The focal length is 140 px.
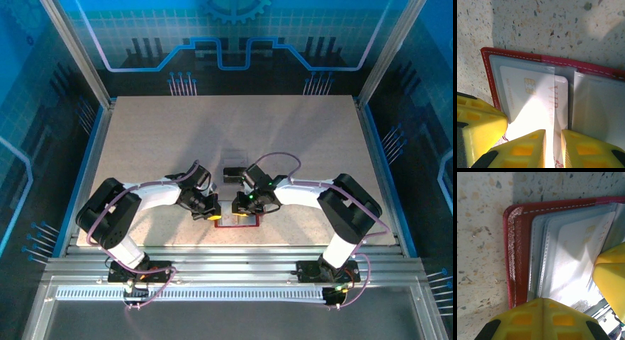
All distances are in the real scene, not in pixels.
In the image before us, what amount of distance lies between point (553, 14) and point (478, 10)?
69mm

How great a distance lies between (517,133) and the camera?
131mm

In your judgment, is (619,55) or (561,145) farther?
(561,145)

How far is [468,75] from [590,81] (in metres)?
0.150

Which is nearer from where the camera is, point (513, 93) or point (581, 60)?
point (581, 60)

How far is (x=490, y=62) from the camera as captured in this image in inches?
4.42

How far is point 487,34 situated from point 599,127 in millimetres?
107

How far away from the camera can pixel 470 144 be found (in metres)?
0.097

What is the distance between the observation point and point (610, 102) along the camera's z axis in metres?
0.065

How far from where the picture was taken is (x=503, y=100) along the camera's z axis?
0.121m

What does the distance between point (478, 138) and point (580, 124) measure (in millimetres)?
73

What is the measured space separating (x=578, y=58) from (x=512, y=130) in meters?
0.099

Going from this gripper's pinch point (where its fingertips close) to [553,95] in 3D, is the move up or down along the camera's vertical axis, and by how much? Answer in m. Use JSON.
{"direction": "up", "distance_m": 0.028}

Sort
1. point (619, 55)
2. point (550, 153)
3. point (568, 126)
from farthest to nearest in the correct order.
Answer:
point (550, 153)
point (568, 126)
point (619, 55)

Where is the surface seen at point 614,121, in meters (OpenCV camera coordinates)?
(0.038, 0.019, 0.067)

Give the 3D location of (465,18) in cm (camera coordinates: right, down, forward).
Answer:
(-6.5, -5.7, 12.4)

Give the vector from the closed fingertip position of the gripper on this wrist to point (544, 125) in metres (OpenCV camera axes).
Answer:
(-0.007, -0.004, 0.010)

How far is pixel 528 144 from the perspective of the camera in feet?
0.232

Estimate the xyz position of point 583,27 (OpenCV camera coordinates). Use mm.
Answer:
(20, -27, 64)

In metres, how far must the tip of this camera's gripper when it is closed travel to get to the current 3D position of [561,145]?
0.009

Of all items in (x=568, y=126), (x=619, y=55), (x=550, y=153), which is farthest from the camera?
(x=550, y=153)

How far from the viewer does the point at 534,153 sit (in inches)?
2.40

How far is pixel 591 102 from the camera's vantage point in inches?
2.79

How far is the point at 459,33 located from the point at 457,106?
0.076 meters

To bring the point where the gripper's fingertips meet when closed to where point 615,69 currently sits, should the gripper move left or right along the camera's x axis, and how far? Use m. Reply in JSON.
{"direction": "right", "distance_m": 0.026}

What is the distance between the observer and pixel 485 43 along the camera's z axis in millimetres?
120

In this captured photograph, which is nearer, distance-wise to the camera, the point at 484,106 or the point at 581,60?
the point at 581,60
